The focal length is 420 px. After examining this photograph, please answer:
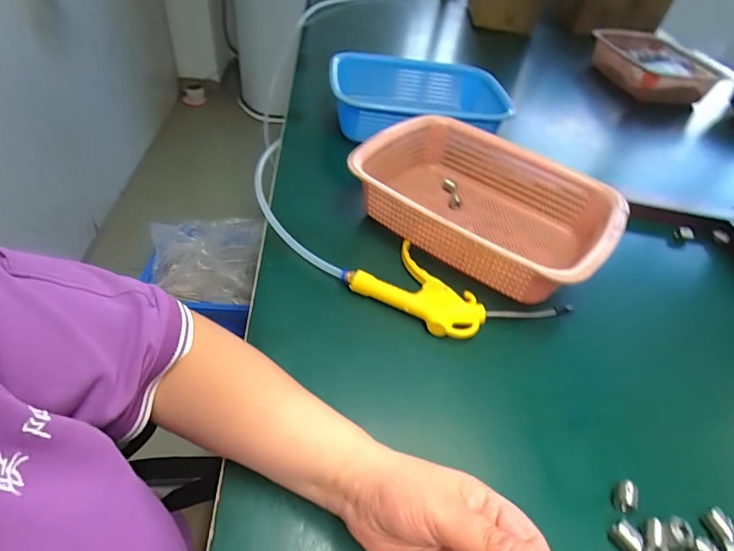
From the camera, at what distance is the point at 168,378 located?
294 millimetres

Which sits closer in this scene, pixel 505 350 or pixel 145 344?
pixel 145 344

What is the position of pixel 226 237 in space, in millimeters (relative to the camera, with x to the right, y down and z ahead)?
(-429, -118, 1285)

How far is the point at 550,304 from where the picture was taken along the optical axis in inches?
17.64

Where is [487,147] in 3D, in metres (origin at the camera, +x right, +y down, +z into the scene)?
(0.168, -0.179, 0.588)

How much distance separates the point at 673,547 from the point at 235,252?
1127 millimetres

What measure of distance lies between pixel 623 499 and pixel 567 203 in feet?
1.156

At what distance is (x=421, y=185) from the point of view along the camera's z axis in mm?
600

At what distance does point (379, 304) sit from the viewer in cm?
43.8

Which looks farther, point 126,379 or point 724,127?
point 724,127

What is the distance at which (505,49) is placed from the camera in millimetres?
1214

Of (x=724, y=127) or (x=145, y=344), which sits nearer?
(x=145, y=344)

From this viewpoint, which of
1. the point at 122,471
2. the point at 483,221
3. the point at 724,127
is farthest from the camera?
the point at 724,127

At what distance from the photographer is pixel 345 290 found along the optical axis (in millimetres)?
448

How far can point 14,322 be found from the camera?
0.198 meters

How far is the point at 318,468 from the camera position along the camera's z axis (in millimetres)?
266

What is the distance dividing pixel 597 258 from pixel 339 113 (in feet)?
1.409

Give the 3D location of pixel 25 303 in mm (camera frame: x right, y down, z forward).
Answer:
(-168, 14, 207)

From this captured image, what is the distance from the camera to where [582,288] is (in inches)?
18.66

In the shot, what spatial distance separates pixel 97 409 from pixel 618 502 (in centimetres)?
36.7

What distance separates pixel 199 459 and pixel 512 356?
0.435 m

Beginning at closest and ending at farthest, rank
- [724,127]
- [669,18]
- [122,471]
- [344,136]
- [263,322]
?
[122,471] < [263,322] < [344,136] < [724,127] < [669,18]

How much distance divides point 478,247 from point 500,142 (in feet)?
0.763
